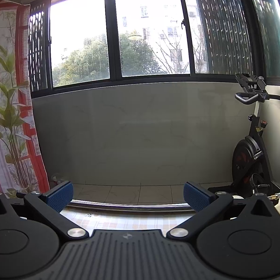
Prompt: Distance of the metal rail at column 129, row 206 from the lens?
[A] 102 centimeters
[B] 60 centimeters
Response: B

Prompt: I'd like the distance from the camera to point column 50, row 129.
[A] 291 centimeters
[B] 160 centimeters
[C] 530 centimeters
Response: B

Prompt: From the camera, how far is point column 133, row 33?
[A] 143 centimeters
[B] 297 centimeters
[C] 1279 centimeters
[D] 616 centimeters
Response: A

